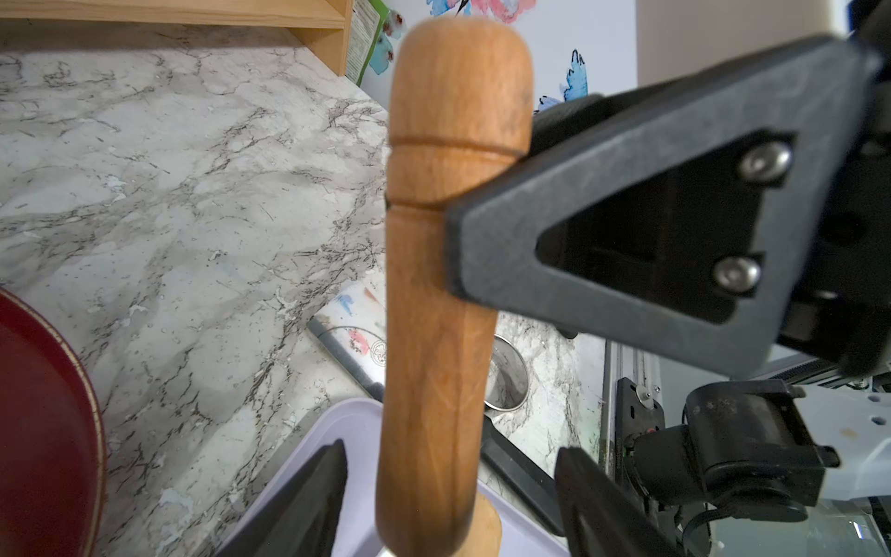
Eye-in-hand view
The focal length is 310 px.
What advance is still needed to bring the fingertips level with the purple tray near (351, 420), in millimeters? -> ~103 millimetres
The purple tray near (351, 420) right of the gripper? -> no
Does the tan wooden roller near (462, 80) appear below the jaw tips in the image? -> no
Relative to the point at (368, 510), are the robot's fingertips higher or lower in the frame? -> higher
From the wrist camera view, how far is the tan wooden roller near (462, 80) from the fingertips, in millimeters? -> ~93 millimetres
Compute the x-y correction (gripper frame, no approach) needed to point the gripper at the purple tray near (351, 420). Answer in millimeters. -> left: 74 millimetres, down: 103 millimetres
